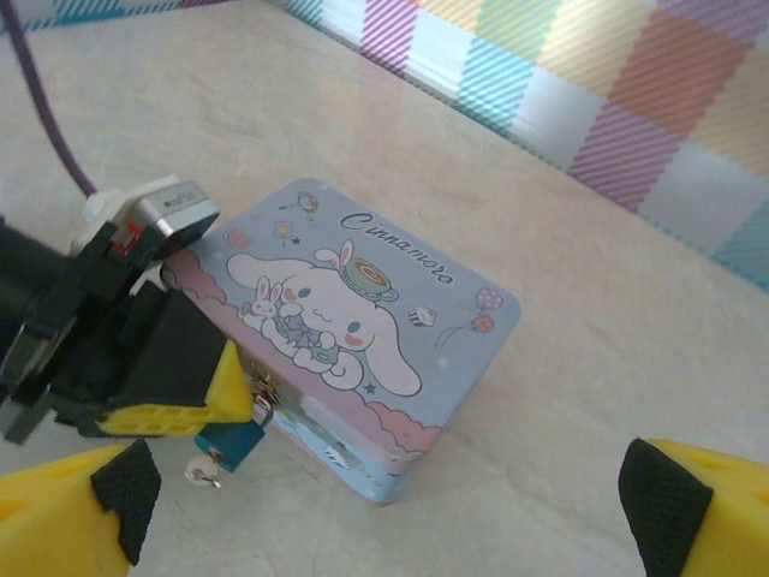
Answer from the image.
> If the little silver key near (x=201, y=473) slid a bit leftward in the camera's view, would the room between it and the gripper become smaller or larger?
larger
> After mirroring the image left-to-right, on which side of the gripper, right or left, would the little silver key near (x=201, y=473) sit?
right
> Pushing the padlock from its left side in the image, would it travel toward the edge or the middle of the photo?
the middle
